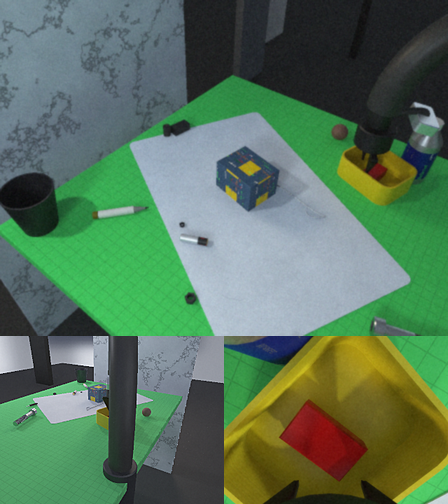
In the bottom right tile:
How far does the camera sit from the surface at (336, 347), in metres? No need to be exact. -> 0.14 metres
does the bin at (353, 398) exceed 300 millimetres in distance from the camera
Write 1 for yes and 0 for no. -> 0
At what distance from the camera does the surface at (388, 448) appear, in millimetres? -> 162 millimetres
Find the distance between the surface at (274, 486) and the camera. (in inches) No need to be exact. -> 6 inches
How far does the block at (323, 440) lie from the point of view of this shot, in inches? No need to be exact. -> 5 inches
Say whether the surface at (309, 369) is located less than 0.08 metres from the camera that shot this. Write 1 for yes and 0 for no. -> 0
